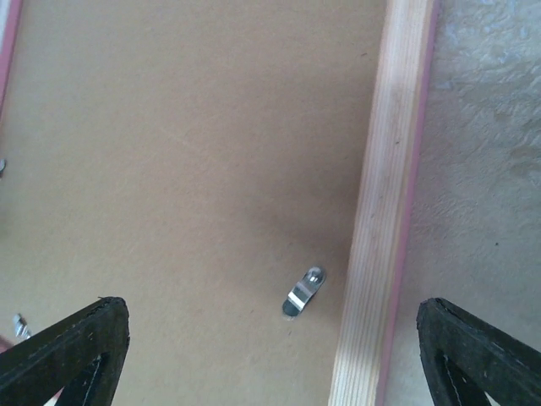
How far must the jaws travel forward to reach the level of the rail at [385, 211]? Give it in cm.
Close to 3.8 cm.

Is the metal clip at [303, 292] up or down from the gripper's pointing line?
Move the gripper down.

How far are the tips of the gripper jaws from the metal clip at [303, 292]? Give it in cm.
4.1 cm.

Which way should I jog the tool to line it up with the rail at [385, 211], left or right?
Right!

